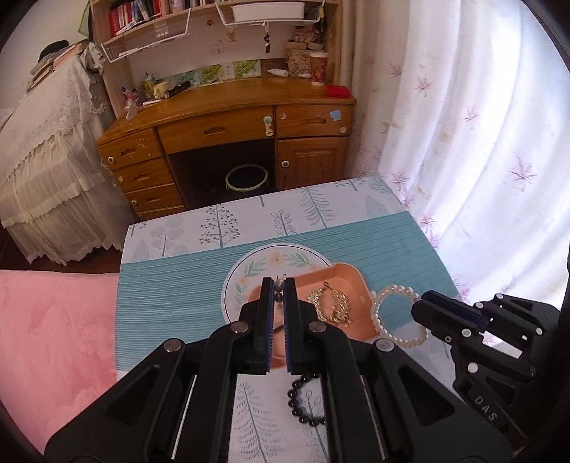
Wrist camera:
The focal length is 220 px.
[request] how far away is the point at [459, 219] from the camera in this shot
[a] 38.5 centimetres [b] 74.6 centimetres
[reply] a
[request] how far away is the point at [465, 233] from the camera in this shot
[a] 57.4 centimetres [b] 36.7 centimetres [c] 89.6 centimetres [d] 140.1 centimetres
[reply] b
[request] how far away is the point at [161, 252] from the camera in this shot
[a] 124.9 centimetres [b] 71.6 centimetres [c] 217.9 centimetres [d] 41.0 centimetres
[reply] d
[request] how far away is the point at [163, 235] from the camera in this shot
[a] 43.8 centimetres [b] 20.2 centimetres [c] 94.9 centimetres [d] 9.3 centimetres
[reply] a
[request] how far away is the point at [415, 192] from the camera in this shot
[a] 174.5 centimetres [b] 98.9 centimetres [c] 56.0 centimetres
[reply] c
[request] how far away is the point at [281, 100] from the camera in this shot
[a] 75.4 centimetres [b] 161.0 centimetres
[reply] a
